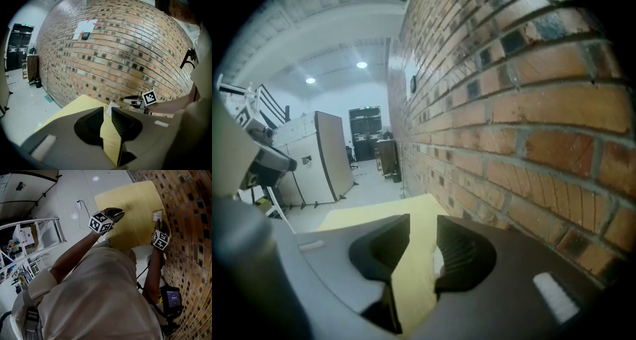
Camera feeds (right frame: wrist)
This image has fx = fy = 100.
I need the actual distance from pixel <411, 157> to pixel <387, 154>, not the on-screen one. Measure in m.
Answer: Best guess: 1.810 m.
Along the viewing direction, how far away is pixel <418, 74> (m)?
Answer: Close to 0.456 m.
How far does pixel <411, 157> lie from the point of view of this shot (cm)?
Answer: It's 99.0 cm away.
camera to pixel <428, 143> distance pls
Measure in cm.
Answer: Pixel <428, 143> sits about 51.7 cm away.
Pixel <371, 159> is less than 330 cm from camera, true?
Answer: no
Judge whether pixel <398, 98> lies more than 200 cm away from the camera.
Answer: no
